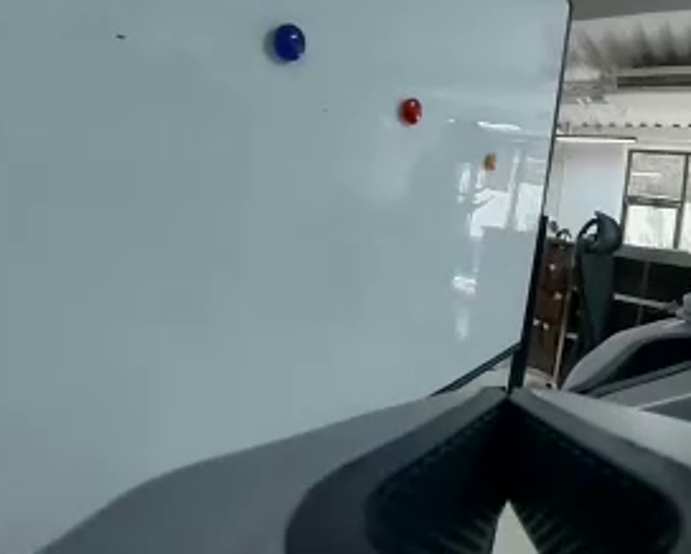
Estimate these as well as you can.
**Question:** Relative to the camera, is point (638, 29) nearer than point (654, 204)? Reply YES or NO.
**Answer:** YES

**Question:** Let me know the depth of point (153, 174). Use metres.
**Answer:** 0.26

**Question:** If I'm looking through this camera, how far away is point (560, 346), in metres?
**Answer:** 2.05

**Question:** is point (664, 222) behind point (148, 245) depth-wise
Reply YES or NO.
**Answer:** YES

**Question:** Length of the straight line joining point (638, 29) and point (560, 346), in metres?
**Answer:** 2.65

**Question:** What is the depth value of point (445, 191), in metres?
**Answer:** 0.51

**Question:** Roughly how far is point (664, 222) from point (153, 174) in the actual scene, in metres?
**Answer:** 4.91

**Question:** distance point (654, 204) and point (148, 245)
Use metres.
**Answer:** 4.92

